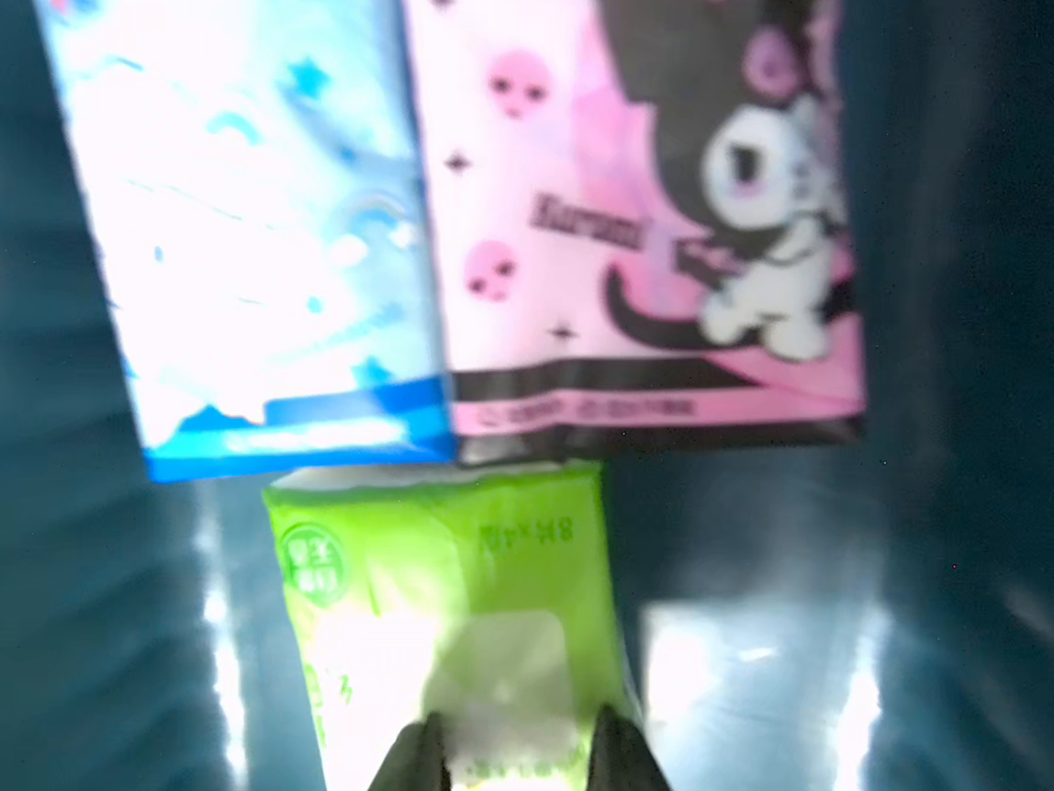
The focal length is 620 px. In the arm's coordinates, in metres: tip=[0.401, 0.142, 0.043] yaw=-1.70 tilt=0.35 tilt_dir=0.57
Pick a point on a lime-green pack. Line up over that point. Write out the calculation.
Lime-green pack: at (447, 590)
Where the gripper would land: (513, 744)
Offset right in the image: about -0.009 m
Offset up in the image: about 0.025 m
Image right, in the arm's axes = (cos(yaw), sin(yaw)) = (cos(-1.70), sin(-1.70)) = (-0.129, -0.992)
Image up, in the arm's axes = (-sin(yaw), cos(yaw)) = (0.992, -0.129)
Move = offset right * image right + offset up * image up = -0.009 * (-0.129, -0.992) + 0.025 * (0.992, -0.129) = (0.026, 0.006) m
Goal = tip + move = (0.401, 0.142) + (0.026, 0.006) = (0.427, 0.148) m
Length of the move = sqrt(0.026^2 + 0.006^2) = 0.027 m
Lined up before moving (within 0.02 m)? 0.027 >= 0.02, so no
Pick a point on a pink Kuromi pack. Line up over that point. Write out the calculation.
Pink Kuromi pack: at (637, 141)
Where the gripper would land: (513, 744)
Offset right in the image: about 0.015 m
Offset up in the image: about 0.081 m
Image right, in the arm's axes = (cos(yaw), sin(yaw)) = (cos(-1.70), sin(-1.70)) = (-0.129, -0.992)
Image up, in the arm's axes = (-sin(yaw), cos(yaw)) = (0.992, -0.129)
Move = offset right * image right + offset up * image up = 0.015 * (-0.129, -0.992) + 0.081 * (0.992, -0.129) = (0.078, -0.025) m
Goal = tip + move = (0.401, 0.142) + (0.078, -0.025) = (0.479, 0.117) m
Length of the move = sqrt(0.078^2 + (-0.025)^2) = 0.082 m
Lined up before moving (within 0.02 m)? 0.082 >= 0.02, so no
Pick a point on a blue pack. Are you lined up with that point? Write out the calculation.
Blue pack: at (247, 187)
Where the gripper would land: (513, 744)
Offset right in the image: about -0.037 m
Offset up in the image: about 0.077 m
Image right, in the arm's axes = (cos(yaw), sin(yaw)) = (cos(-1.70), sin(-1.70)) = (-0.129, -0.992)
Image up, in the arm's axes = (-sin(yaw), cos(yaw)) = (0.992, -0.129)
Move = offset right * image right + offset up * image up = -0.037 * (-0.129, -0.992) + 0.077 * (0.992, -0.129) = (0.081, 0.027) m
Goal = tip + move = (0.401, 0.142) + (0.081, 0.027) = (0.482, 0.169) m
Length of the move = sqrt(0.081^2 + 0.027^2) = 0.085 m
Lined up (within 0.02 m)? 0.085 >= 0.02, so no
